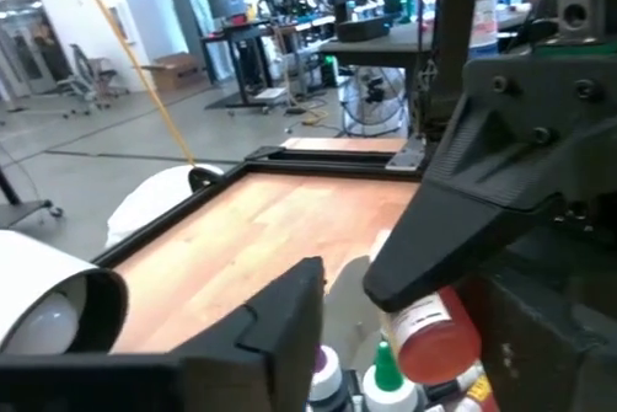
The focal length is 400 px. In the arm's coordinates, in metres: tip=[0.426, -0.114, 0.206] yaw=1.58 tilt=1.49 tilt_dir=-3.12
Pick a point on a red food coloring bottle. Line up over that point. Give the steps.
Red food coloring bottle: at (433, 341)
Spot straight below the gripper: (388, 264)
Error right in the picture ≈ 0.008 m
Error up in the picture ≈ -0.026 m
Picture right, in the arm's axes = (cos(yaw), sin(yaw)) = (cos(1.58), sin(1.58)) = (-0.009, 1.000)
Picture up, in the arm's axes = (-sin(yaw), cos(yaw)) = (-1.000, -0.009)
Move = error right × picture right + error up × picture up = 0.008 × (-0.009, 1.000) + (-0.026) × (-1.000, -0.009) = (0.026, 0.008) m
Target = tip + move = (0.426, -0.114) + (0.026, 0.008) = (0.452, -0.106) m
Distance to move = √(0.026² + 0.008²) = 0.027 m
Lined up already (within 0.02 m)? 0.027 ≥ 0.02, so no
